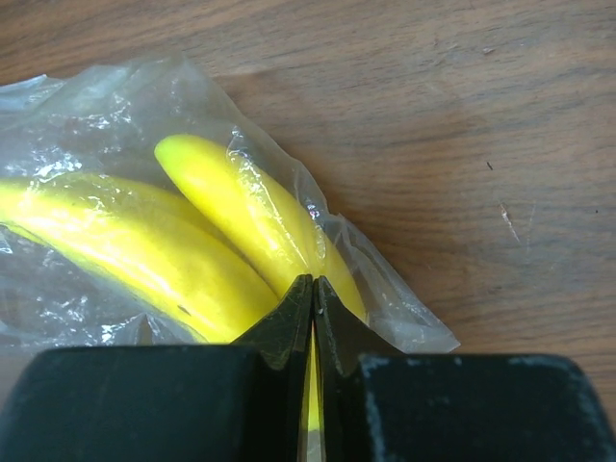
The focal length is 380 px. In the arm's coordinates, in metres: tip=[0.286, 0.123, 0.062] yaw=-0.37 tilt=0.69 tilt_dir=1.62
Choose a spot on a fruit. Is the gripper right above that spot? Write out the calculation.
Fruit: pixel (133, 233)
Where the gripper would land: (334, 258)
Offset right in the picture ≈ -0.059 m
Offset up in the picture ≈ 0.022 m
Picture right, in the arm's axes = (cos(yaw), sin(yaw)) = (cos(-0.37), sin(-0.37)) = (0.932, -0.362)
Picture up, in the arm's axes = (-sin(yaw), cos(yaw)) = (0.362, 0.932)
Move = offset right · picture right + offset up · picture up = -0.059 · (0.932, -0.362) + 0.022 · (0.362, 0.932) = (-0.047, 0.042) m
New position = tip + move = (0.286, 0.123) + (-0.047, 0.042) = (0.239, 0.165) m
Distance to move = √((-0.047)² + 0.042²) = 0.063 m
Lined up (within 0.02 m)? 0.063 ≥ 0.02, so no
